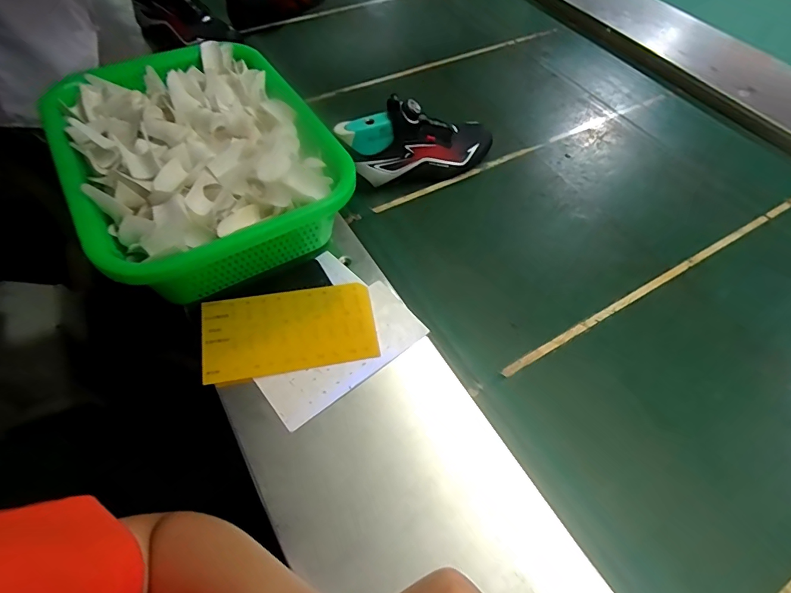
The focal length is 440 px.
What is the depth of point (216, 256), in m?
0.516
